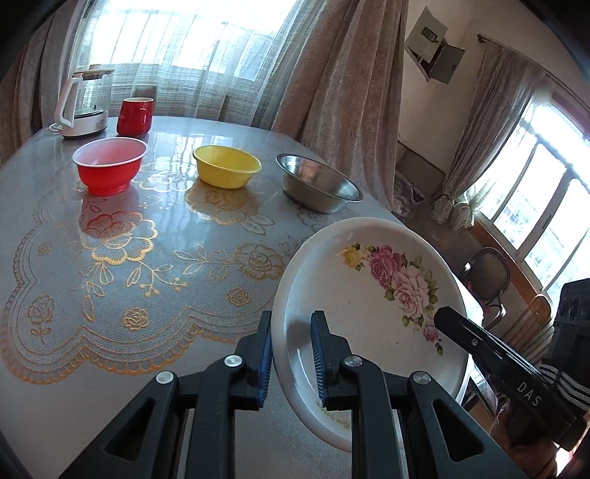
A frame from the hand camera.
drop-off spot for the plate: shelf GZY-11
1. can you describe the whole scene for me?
a table with a shiny grey cover and gold flower patterns holds a red bowl, a yellow bowl, a metal bowl, a red mug and a kettle. in front, black grippers are around a white plate with pink flowers. there are bright windows with curtains behind, and some chairs off to the right.
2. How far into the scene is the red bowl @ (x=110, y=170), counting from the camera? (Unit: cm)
18.3
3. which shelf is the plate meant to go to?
shelf GZY-11
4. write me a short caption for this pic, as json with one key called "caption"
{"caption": "black grippers around a white floral plate at a table with colorful bowls"}
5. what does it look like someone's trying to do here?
it looks like a white floral plate is being handled with black grippers at the table.
